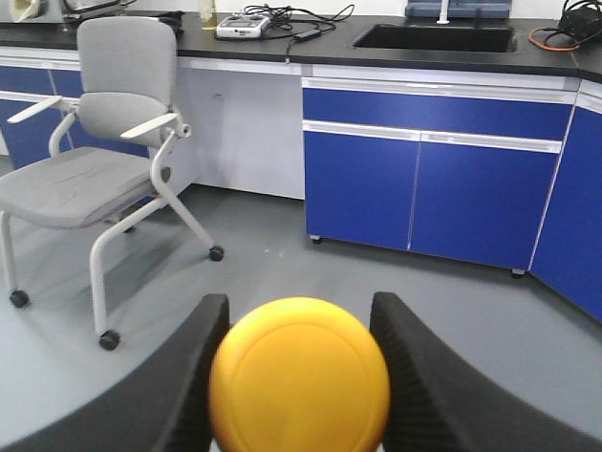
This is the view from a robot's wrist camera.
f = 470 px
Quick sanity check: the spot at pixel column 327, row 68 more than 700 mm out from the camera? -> yep
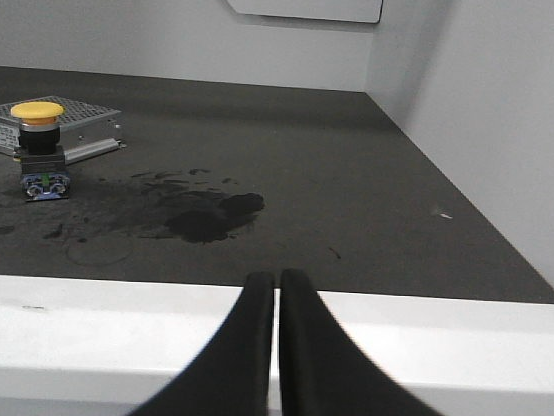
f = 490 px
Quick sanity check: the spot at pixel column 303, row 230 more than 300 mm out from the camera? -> yep
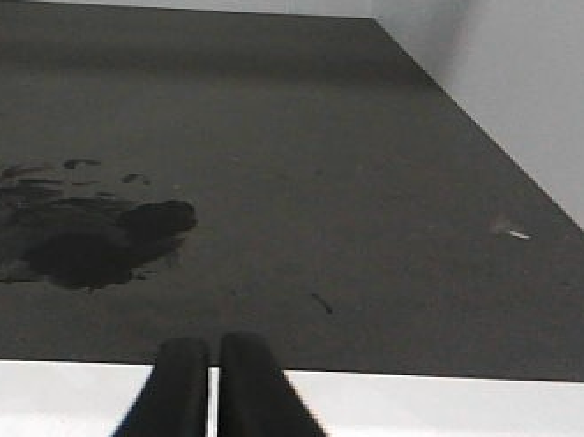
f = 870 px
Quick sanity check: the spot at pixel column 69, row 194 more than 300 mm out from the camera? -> yep
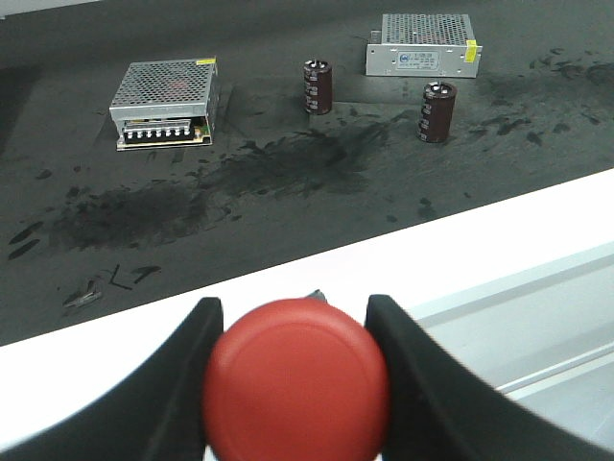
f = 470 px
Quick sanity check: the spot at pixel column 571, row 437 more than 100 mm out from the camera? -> nope
